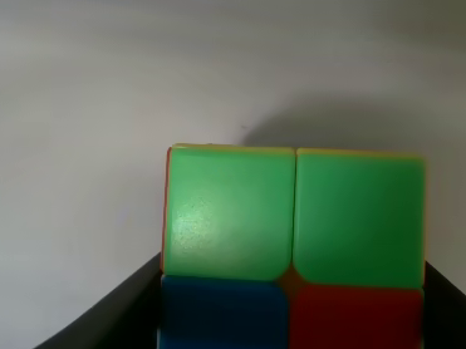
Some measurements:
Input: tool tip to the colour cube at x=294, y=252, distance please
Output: about 0.6 in
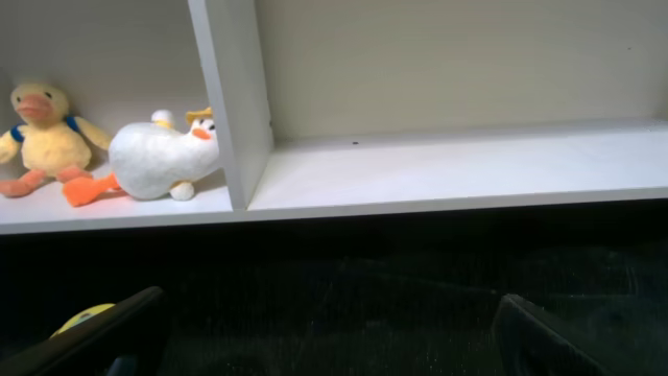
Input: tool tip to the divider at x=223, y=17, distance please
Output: about 10.9 in
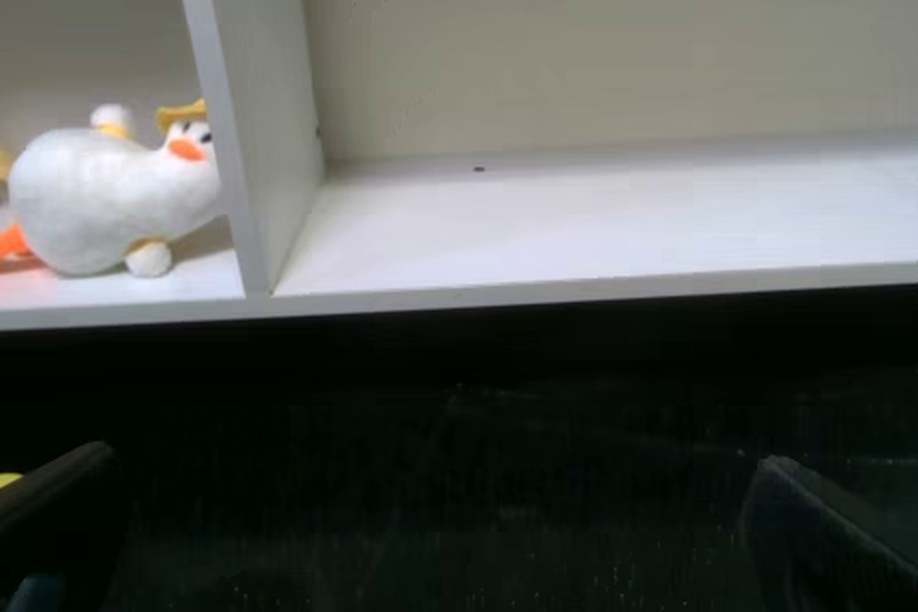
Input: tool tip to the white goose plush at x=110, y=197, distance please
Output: about 10.9 in
